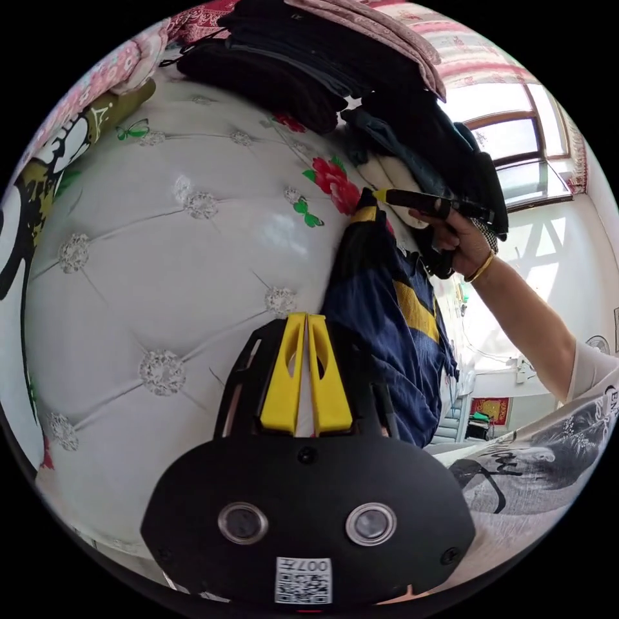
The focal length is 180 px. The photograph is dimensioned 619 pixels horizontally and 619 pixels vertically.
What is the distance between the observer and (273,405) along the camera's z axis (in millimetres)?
66

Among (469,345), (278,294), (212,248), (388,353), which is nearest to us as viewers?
(212,248)

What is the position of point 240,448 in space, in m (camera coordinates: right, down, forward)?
(-0.023, 0.043, 0.046)

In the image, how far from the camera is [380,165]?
33.8 centimetres

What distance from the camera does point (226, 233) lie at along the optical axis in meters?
0.150

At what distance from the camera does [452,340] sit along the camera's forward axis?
0.888 meters

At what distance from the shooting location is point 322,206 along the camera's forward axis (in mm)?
250

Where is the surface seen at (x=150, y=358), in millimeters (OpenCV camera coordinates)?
(-117, 32, 99)

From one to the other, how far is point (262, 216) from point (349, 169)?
1.069 ft

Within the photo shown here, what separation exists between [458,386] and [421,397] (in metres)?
0.975

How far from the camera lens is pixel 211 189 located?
0.465 feet

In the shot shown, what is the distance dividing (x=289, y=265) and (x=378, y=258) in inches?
7.27

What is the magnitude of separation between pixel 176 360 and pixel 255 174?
0.219m

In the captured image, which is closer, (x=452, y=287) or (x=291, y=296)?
(x=291, y=296)

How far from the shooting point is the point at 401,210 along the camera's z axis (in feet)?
1.463

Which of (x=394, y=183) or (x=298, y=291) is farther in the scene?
(x=394, y=183)

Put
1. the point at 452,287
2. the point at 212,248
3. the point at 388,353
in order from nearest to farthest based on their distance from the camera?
the point at 212,248 → the point at 388,353 → the point at 452,287

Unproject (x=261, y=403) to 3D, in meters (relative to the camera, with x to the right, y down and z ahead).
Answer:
(-0.020, 0.036, 0.067)

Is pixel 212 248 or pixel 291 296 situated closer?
pixel 212 248

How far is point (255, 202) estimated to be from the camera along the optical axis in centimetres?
17.5

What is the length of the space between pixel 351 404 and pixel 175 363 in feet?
0.412

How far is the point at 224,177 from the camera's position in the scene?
15.1 centimetres

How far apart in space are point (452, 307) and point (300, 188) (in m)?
1.320
